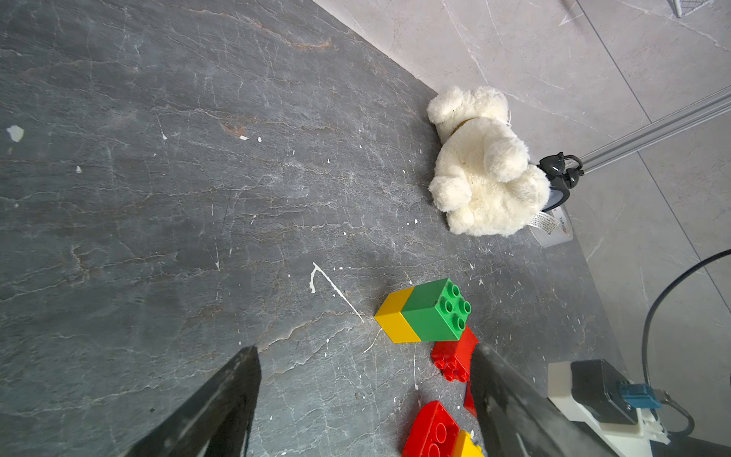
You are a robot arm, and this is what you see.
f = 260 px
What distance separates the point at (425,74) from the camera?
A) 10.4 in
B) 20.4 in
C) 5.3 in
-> B)
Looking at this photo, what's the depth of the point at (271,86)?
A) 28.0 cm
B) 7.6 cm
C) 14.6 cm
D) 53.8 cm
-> A)
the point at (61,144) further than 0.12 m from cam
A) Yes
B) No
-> A)
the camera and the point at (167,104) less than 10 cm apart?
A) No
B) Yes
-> A)
